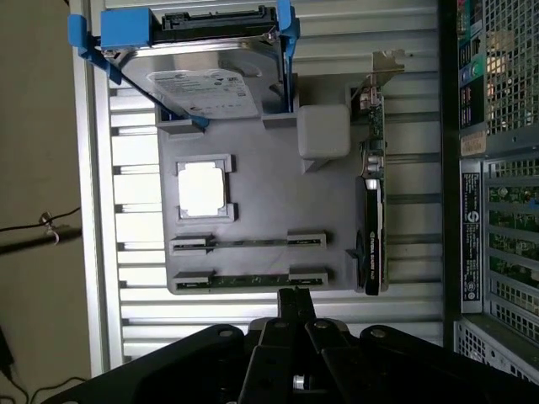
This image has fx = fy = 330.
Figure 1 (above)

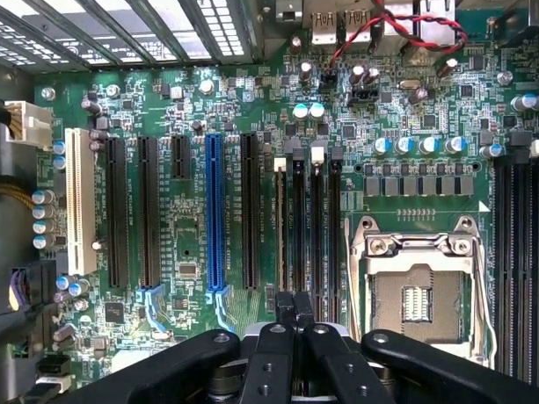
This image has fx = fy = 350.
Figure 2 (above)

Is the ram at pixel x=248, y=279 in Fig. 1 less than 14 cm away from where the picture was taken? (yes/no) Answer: no
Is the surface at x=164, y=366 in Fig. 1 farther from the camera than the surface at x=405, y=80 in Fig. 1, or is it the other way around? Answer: surface at x=405, y=80 in Fig. 1
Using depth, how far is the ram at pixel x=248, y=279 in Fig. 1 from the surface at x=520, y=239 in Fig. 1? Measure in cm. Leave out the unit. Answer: 22.6
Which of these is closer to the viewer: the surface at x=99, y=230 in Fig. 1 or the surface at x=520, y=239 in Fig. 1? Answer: surface at x=520, y=239 in Fig. 1
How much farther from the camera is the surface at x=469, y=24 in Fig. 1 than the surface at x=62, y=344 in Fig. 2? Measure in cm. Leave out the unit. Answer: 6.5
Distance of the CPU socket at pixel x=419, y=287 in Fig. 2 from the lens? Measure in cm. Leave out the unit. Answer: 19.9
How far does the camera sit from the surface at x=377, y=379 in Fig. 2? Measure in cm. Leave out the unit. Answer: 7.9
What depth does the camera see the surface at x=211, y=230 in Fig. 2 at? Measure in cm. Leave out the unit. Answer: 19.8
